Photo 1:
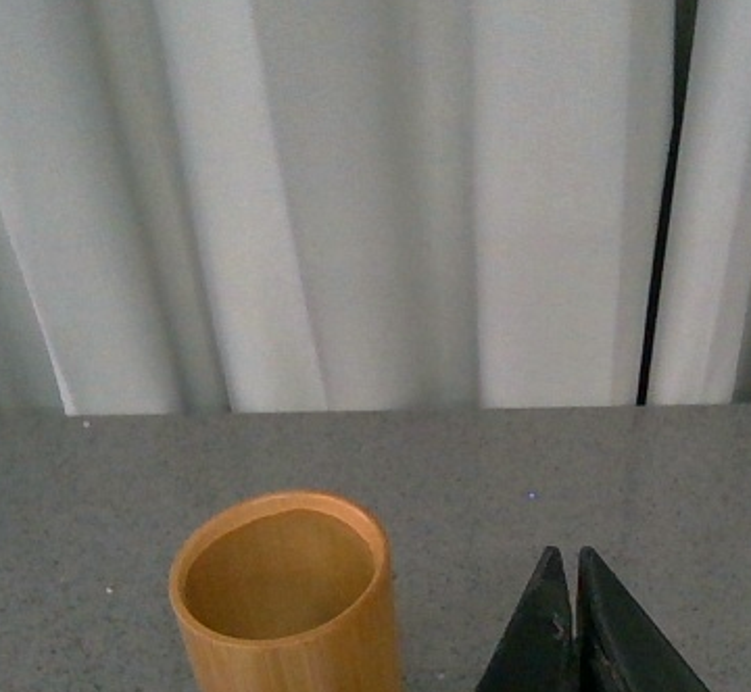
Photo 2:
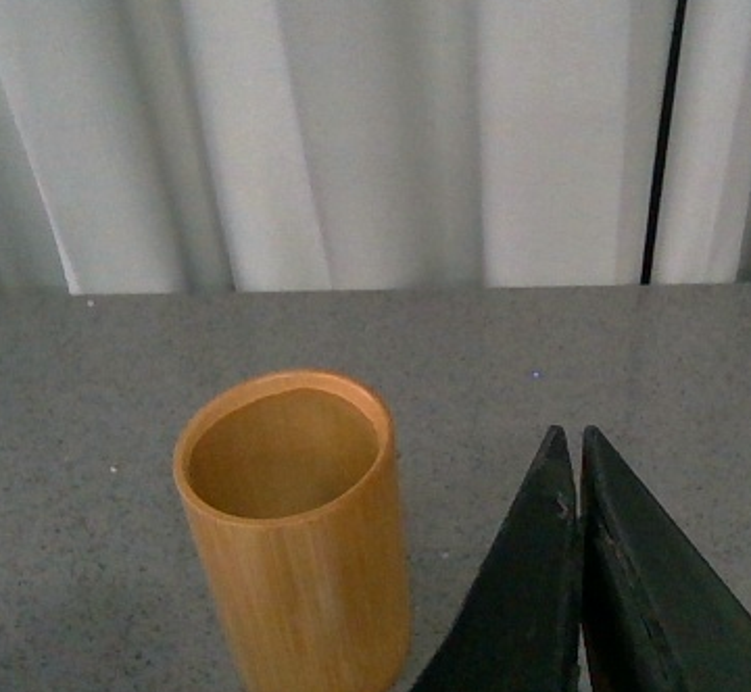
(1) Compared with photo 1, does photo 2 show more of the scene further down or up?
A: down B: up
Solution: A
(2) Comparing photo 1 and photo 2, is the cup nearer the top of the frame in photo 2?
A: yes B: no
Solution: A
